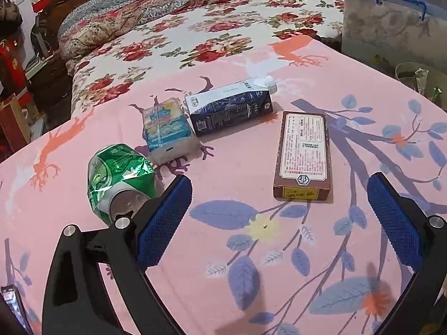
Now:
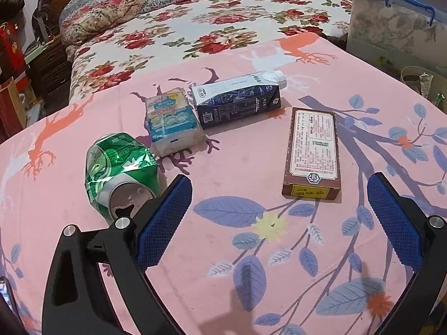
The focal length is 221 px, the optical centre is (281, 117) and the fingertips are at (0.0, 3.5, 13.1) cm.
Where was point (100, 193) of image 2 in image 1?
[101, 201]
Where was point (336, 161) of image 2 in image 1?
[326, 162]
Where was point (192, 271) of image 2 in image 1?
[189, 272]
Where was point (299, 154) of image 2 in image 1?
[289, 157]
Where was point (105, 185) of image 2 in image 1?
[105, 193]
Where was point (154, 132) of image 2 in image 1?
[150, 142]
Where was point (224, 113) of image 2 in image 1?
[217, 120]
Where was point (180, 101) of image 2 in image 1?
[174, 111]
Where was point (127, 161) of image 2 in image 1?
[126, 170]
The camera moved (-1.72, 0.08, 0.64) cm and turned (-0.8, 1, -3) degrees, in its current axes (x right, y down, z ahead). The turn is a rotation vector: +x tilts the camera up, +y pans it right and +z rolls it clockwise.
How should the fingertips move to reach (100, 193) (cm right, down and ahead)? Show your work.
Same point in image 1: (101, 201)
Lens distortion: too large to triangulate
Depth by eye ~ 14.0 cm
Right of the camera ~ -16.5 cm
Down from the camera ~ 6.9 cm
Offset = (right, down, depth) - fingertips = (-16.5, 6.9, 14.0) - (0.0, 3.5, 13.1) = (-16.5, 3.4, 0.9) cm
Would closing now pinch that exact spot? no
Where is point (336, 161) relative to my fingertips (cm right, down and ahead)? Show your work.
Same point in image 1: (326, 162)
Lens distortion: too large to triangulate
Depth by eye ~ 23.4 cm
Right of the camera ~ 6.1 cm
Down from the camera ~ 4.9 cm
Offset = (right, down, depth) - fingertips = (6.1, 4.9, 23.4) - (0.0, 3.5, 13.1) = (6.1, 1.4, 10.3) cm
Would closing now pinch that exact spot? no
